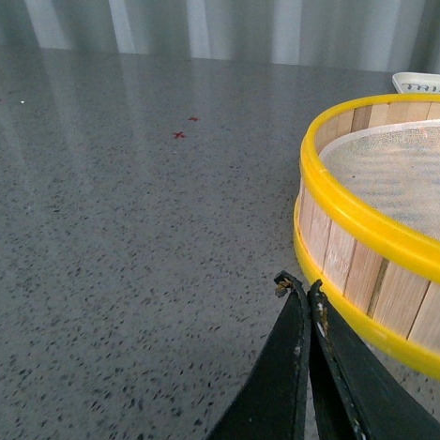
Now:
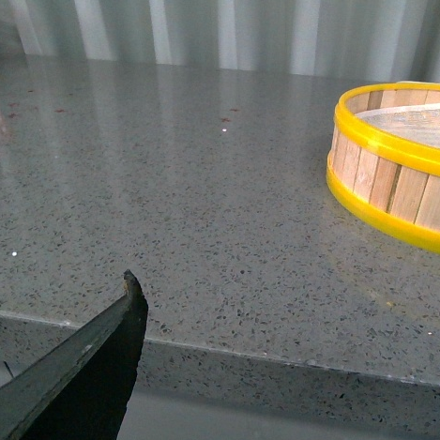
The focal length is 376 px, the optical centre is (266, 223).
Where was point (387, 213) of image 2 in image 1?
[369, 316]
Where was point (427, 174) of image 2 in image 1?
[427, 280]
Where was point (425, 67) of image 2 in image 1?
[428, 53]
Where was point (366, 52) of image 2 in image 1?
[359, 36]
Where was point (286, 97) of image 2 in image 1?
[262, 96]
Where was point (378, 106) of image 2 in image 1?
[366, 125]
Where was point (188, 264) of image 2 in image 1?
[58, 422]
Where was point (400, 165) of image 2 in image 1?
[386, 259]
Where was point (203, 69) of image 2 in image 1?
[172, 59]
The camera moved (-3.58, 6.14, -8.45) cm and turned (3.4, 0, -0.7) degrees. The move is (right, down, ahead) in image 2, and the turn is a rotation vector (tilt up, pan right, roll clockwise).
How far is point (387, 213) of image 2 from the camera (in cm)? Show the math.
Same point in image 1: (369, 316)
Lens distortion: small
With the camera's turn undone = (369, 316) rotated by (-3.4, 0, 0.7) degrees = (369, 341)
Parallax in y = 341 − 213 = 128 px
Pixels from centre = 341 − 223 = 118 px
Depth = (focal length × move down − pixels from centre × move ahead) ÷ parallax = (376 × 6.14 − 118 × (-8.45)) ÷ 128 = (2308.64 − (-997.1)) ÷ 128 = 3305.74 ÷ 128 = 25.8 cm
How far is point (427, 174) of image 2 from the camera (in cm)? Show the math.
Same point in image 1: (427, 280)
Lens distortion: small
With the camera's turn undone = (427, 280) rotated by (-3.4, 0, 0.7) degrees = (428, 305)
Parallax in y = 305 − 174 = 131 px
Pixels from centre = 305 − 223 = 82 px
Depth = (focal length × move down − pixels from centre × move ahead) ÷ parallax = (376 × 6.14 − 82 × (-8.45)) ÷ 131 = (2308.64 − (-692.9)) ÷ 131 = 3001.54 ÷ 131 = 22.9 cm
